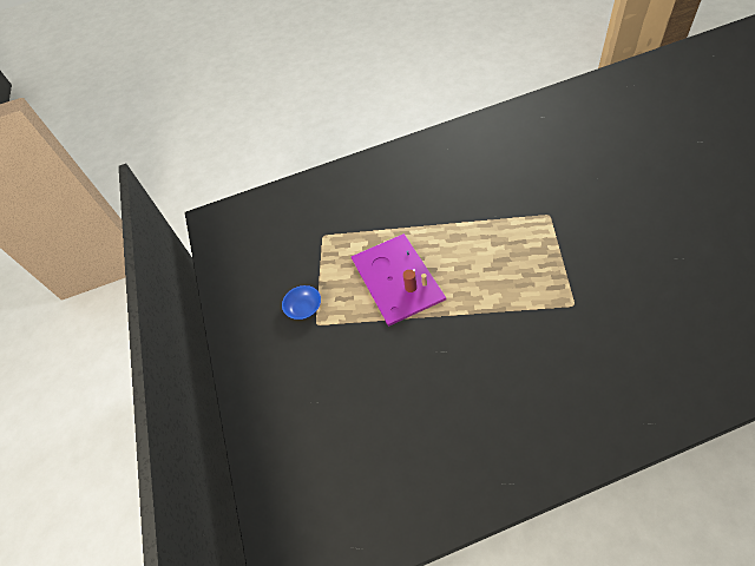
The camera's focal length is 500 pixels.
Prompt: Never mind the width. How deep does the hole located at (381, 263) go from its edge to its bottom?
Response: approximately 4 millimetres

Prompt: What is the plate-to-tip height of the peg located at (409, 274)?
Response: approximately 50 millimetres

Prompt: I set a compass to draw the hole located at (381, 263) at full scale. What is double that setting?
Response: approximately 42 millimetres

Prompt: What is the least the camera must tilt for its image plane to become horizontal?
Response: approximately 36 degrees

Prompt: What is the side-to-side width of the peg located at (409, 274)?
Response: approximately 27 millimetres

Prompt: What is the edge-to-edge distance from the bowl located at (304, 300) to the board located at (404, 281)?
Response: approximately 106 millimetres

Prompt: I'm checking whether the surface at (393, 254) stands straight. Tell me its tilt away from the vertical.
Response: approximately 88 degrees

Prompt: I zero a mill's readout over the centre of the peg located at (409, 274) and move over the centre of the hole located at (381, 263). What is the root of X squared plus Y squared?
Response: approximately 99 millimetres

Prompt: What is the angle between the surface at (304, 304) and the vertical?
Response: approximately 89 degrees

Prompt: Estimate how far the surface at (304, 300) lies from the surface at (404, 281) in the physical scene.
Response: approximately 235 millimetres

